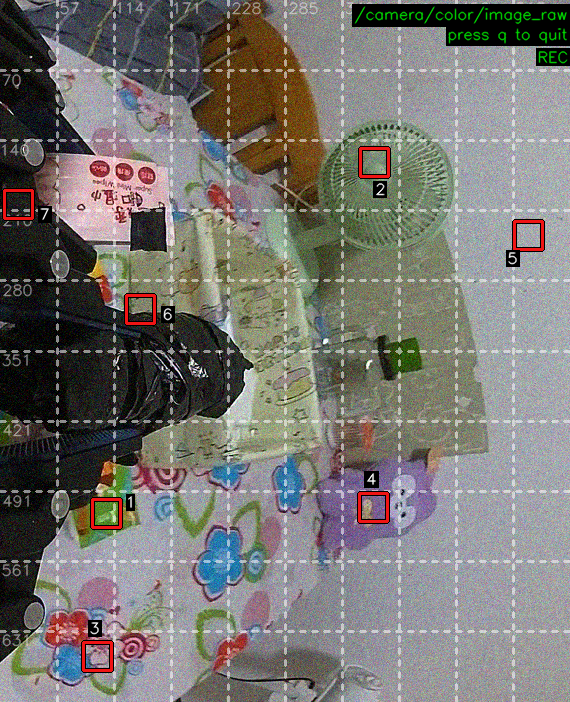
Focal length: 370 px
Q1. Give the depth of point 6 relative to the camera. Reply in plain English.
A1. The camera's distance to point 6 comes out to 29.0 centimetres.

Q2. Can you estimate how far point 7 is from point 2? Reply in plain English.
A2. The direct distance between point 2 and point 7 works out to 51.8 centimetres.

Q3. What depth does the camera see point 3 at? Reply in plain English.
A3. Point 3 appears at a camera distance of 18.0 centimetres.

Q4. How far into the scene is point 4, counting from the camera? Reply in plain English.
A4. Seen from the camera, point 4 lies at a depth of 53.7 centimetres.

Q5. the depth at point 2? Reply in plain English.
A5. The z-distance from the camera to point 2 is 48.1 centimetres.

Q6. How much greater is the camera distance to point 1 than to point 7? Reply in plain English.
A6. Seen from the camera, point 1 lies further off than point 7 by about 14.6 centimetres.

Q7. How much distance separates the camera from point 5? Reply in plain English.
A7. From the look of it, point 5 is 57.5 centimetres from the camera.

